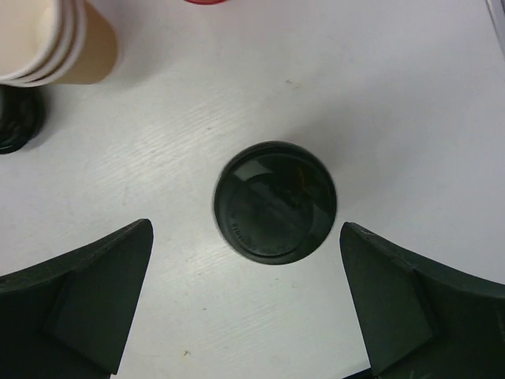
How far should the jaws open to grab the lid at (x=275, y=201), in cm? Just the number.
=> 8.5
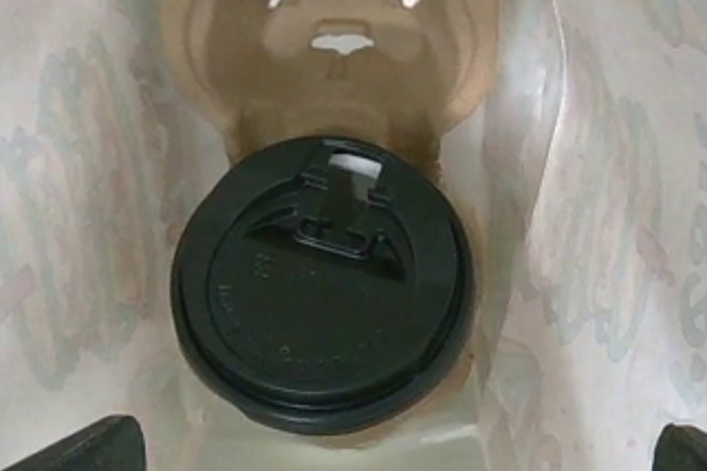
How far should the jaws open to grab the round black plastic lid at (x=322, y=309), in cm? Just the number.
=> 8.5
